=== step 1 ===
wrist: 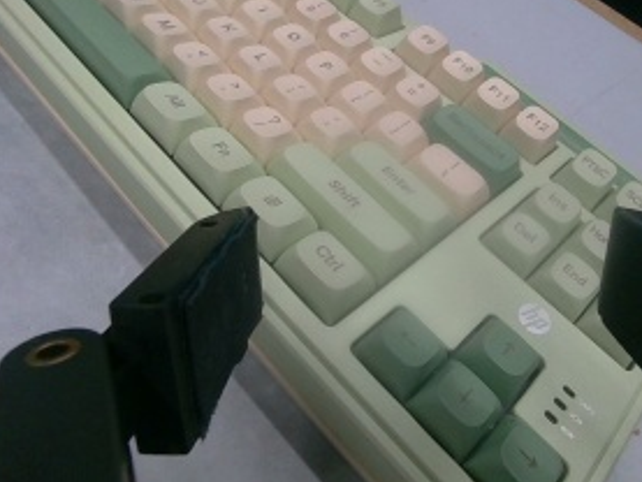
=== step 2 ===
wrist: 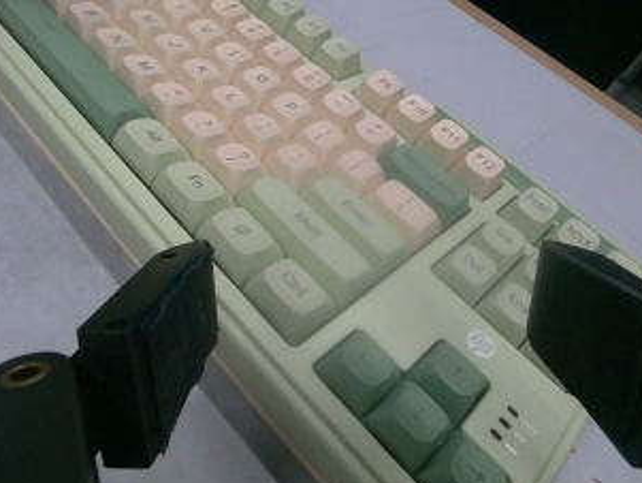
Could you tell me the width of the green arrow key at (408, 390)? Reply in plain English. 1.7 cm, roughly.
